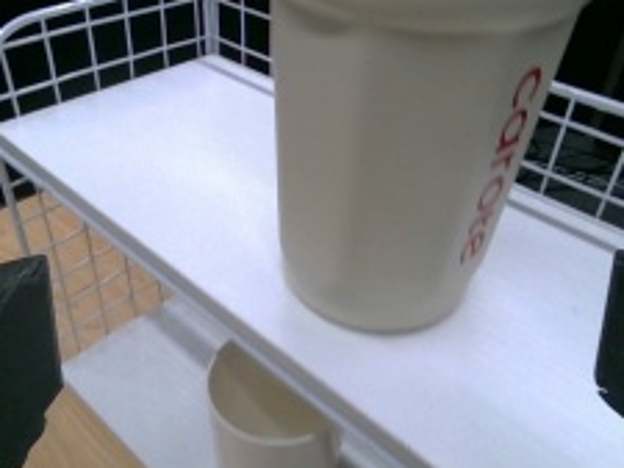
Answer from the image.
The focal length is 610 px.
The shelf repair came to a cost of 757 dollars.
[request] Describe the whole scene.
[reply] A cream cup with red lettering stands on a white shelf enclosed by white wire mesh. Another cream-colored container sits on a lower shelf, and a light wood surface shows below. Dark gripper fingers appear at the left and right edges.
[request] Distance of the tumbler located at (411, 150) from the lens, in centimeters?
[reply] about 15.5 cm
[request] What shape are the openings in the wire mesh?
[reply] The openings in the wire mesh are roughly square.
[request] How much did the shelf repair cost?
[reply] The shelf repair cost 757 dollars.
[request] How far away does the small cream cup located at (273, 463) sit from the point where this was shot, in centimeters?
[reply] about 27.4 cm
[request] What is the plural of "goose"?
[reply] The plural of "goose" is "geese".
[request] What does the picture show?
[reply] It shows a white wire-sided rack with cream-colored containers on two levels, seen between dark gripper fingers.
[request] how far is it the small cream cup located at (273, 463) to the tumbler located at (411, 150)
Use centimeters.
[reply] about 17.8 cm
